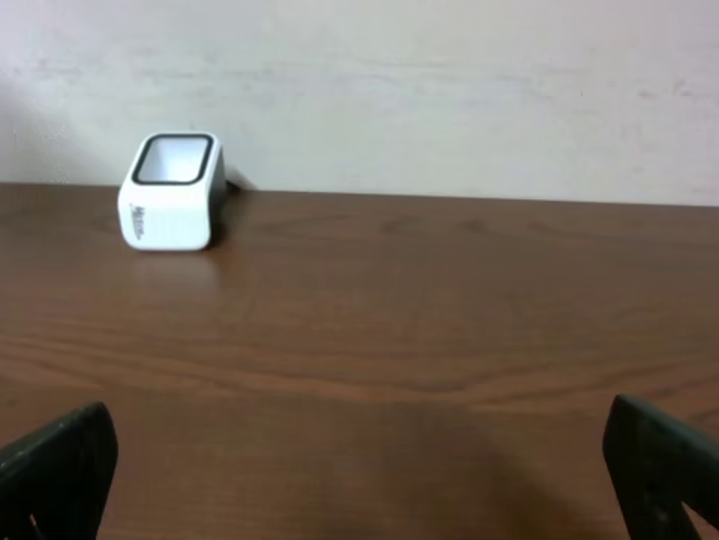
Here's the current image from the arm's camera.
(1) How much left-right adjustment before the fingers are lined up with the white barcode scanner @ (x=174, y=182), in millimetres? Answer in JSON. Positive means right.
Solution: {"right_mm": -173}
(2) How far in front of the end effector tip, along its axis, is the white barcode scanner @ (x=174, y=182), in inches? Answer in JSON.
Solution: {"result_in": 15.1}
